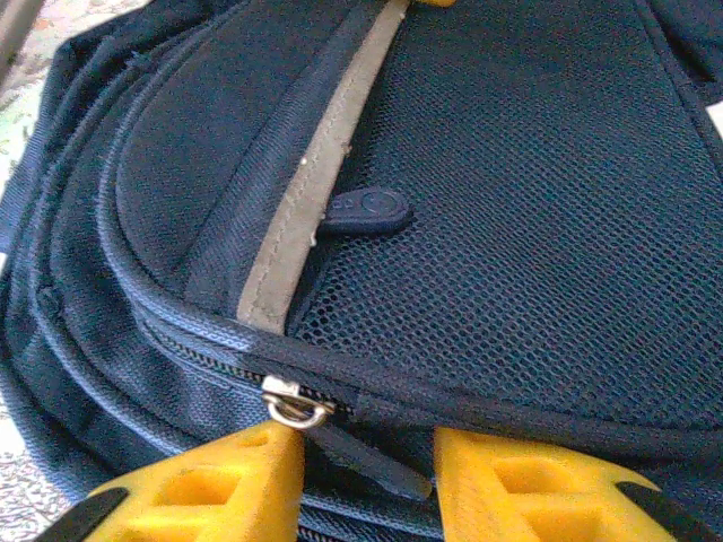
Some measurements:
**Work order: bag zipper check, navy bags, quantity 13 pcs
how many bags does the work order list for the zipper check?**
The work order lists 13 pcs.

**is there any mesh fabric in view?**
Yes, there's mesh.

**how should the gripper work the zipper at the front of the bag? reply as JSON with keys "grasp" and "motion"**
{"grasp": "pinch the dark pull tab hanging from the metal ring", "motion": "pull gently along the zipper track, keeping fabric clear of the teeth"}

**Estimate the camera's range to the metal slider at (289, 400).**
around 3.1 inches

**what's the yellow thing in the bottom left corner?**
It's one of the gripper's fingers.

